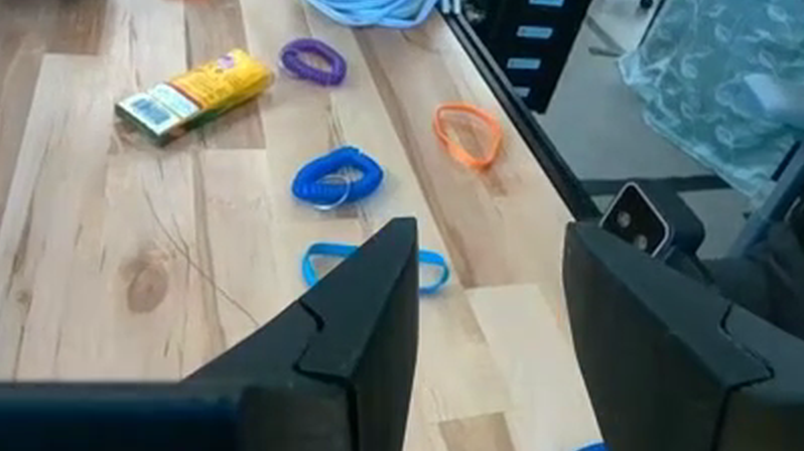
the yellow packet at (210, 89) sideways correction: 0.150 meters to the left
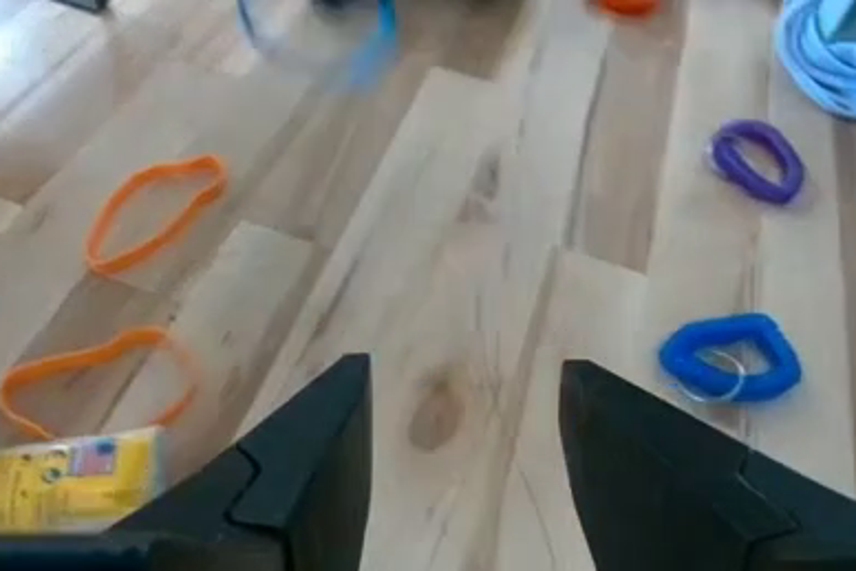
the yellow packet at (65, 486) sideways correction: 0.112 meters to the left
